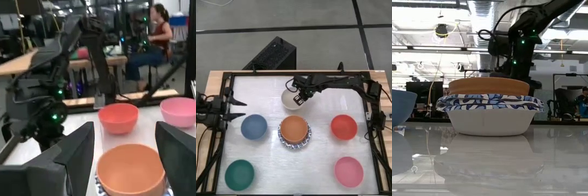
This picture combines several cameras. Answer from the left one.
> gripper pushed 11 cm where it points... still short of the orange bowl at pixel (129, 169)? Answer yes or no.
Yes
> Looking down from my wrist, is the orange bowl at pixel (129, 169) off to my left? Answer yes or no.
No
